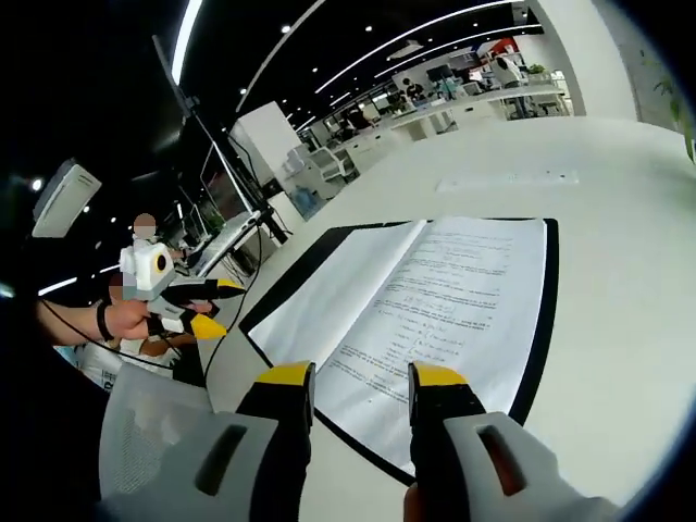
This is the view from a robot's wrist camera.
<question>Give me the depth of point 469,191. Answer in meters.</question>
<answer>Point 469,191 has a depth from the camera of 0.368 m.</answer>
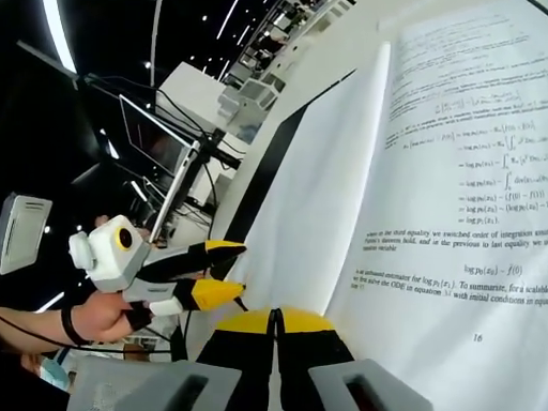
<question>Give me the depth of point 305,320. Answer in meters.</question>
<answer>Point 305,320 has a depth from the camera of 0.095 m.</answer>
